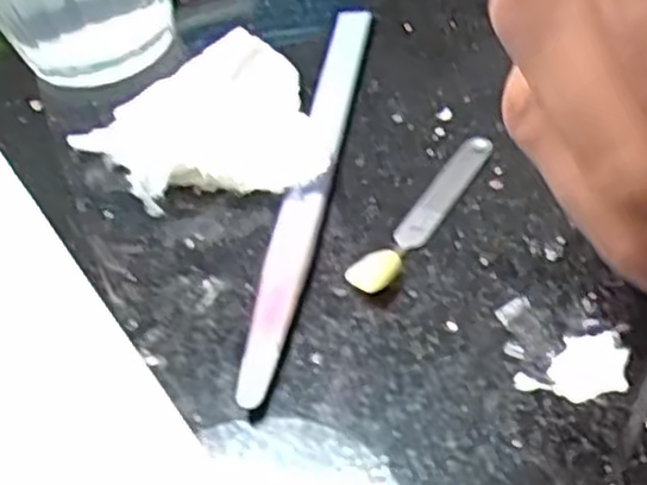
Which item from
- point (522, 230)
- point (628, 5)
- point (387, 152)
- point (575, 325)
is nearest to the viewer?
point (628, 5)

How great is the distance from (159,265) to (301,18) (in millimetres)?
115

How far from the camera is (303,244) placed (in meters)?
0.19

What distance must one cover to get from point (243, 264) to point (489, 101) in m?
0.08

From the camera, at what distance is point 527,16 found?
117 millimetres

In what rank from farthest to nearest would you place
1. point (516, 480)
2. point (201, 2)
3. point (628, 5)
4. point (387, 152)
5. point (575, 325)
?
point (201, 2)
point (387, 152)
point (575, 325)
point (516, 480)
point (628, 5)

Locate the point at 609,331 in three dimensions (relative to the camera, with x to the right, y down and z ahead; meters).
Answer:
(0.055, 0.017, 0.163)

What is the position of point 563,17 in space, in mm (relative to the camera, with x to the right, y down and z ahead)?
(31, -30, 113)

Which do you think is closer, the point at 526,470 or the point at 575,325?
the point at 526,470

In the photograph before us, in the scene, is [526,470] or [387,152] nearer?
[526,470]

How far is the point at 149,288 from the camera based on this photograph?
19.6cm

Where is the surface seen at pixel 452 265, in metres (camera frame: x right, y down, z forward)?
(0.027, 0.005, 0.183)

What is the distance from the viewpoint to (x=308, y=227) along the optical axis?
194mm

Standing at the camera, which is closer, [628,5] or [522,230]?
[628,5]

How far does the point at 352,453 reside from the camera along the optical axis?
6.05 inches

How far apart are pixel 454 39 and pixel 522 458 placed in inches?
5.37

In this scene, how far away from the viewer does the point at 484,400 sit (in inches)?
6.20

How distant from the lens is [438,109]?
222mm

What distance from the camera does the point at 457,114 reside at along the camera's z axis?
22.1cm

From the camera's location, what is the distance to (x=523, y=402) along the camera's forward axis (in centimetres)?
15.5

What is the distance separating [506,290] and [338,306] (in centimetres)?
3.5

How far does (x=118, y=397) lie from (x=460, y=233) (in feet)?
0.26

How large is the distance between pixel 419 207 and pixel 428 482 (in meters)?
0.07
